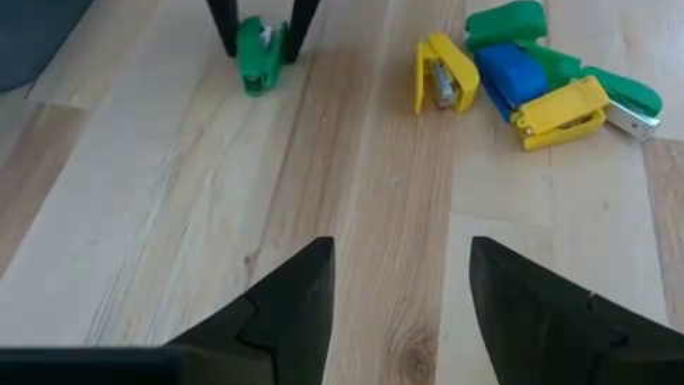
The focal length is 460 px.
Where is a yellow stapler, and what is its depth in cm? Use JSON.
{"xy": [447, 71], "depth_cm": 21.6}
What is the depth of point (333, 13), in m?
0.26
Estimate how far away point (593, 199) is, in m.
0.20
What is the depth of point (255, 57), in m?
0.22
